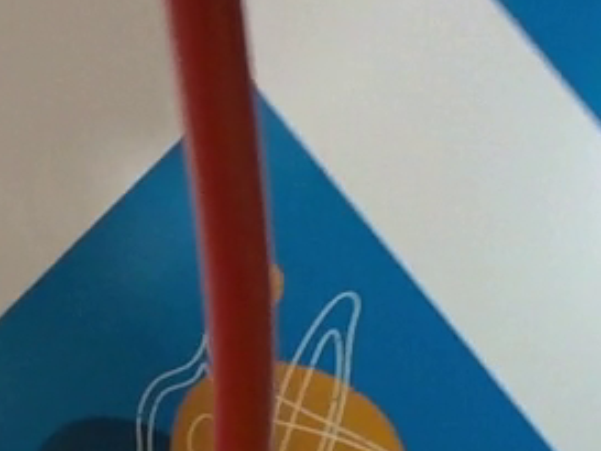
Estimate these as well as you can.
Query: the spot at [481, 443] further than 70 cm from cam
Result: no
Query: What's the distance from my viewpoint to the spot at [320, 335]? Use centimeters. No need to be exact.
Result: 52
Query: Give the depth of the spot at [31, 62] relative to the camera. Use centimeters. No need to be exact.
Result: 54
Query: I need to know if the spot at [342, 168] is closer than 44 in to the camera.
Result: yes
